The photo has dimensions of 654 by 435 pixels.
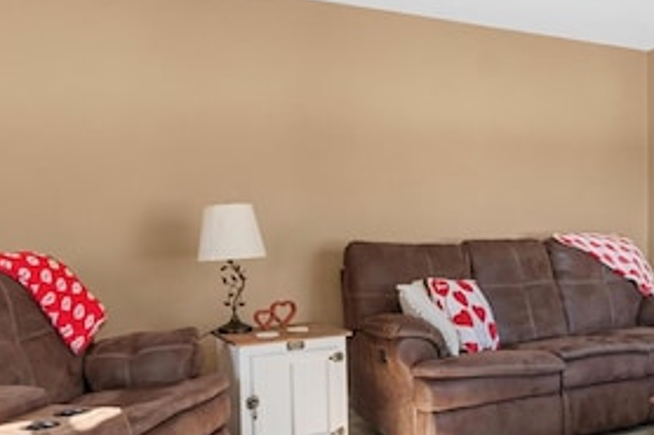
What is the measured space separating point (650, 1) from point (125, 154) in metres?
3.22

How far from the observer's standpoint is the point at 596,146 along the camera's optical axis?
4.93 meters

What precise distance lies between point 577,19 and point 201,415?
11.5 ft

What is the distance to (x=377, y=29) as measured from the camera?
4.20 m

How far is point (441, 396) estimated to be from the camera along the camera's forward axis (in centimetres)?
302

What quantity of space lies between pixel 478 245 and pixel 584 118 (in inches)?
62.4

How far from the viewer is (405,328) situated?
3211 mm

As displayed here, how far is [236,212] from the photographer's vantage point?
10.6 ft

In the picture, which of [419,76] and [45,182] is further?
[419,76]

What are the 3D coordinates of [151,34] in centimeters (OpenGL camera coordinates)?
(-93, 98, -367)

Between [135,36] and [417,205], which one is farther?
[417,205]

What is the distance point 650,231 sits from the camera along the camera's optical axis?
5113 mm

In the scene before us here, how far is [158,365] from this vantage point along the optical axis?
2.80 metres

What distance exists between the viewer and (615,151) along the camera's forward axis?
501 centimetres

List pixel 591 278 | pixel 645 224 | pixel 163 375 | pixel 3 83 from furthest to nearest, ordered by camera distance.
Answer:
pixel 645 224 → pixel 591 278 → pixel 3 83 → pixel 163 375

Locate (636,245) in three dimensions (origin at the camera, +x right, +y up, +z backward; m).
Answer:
(2.36, -0.22, -4.91)

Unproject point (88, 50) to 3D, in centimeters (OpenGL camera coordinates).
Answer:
(-122, 85, -354)

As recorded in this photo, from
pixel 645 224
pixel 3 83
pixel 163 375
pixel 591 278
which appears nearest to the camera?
pixel 163 375

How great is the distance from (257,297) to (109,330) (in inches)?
31.9

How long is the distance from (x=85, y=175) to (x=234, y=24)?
3.86 ft

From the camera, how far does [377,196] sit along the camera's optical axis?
13.7 feet

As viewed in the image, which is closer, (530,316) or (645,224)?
(530,316)

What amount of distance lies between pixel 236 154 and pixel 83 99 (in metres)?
0.83
